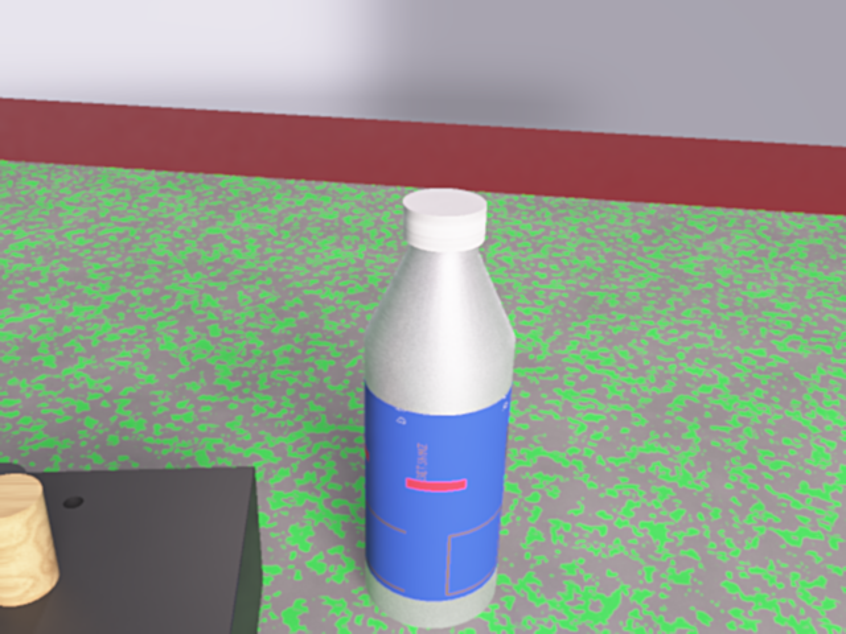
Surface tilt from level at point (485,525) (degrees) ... 90
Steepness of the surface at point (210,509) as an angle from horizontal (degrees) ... 0
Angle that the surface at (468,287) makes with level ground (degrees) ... 65
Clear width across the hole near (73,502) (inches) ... 0.3
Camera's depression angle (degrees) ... 27
